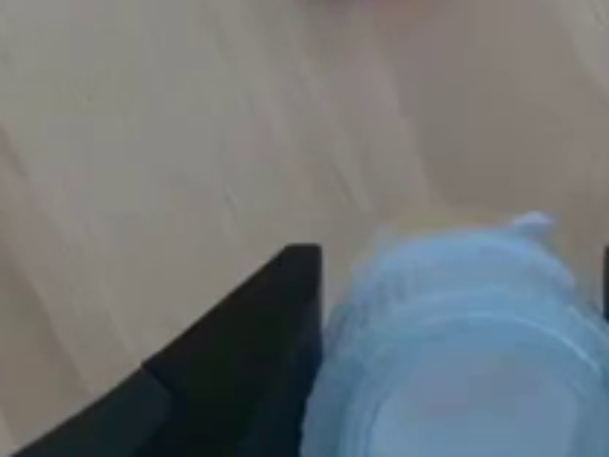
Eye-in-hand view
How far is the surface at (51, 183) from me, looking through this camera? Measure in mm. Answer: About 171 mm.
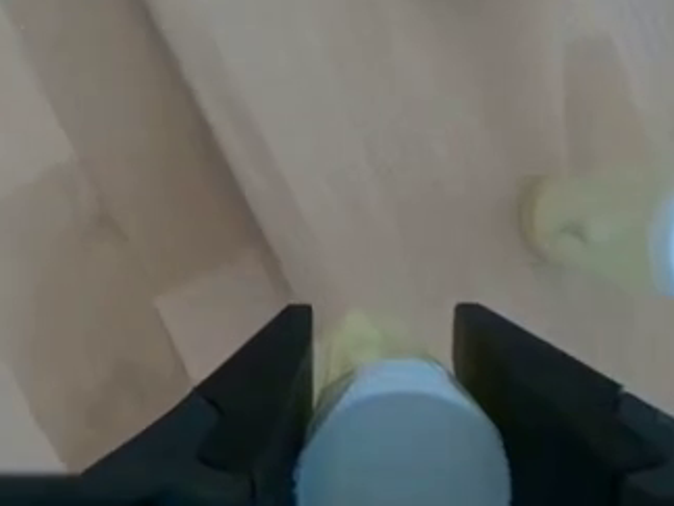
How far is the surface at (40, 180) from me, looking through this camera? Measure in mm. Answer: About 195 mm.
